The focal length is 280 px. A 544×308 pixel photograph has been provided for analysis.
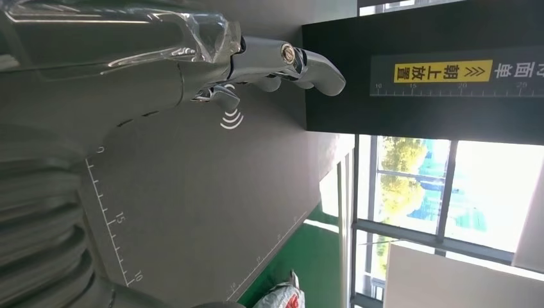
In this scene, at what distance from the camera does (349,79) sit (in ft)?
1.23
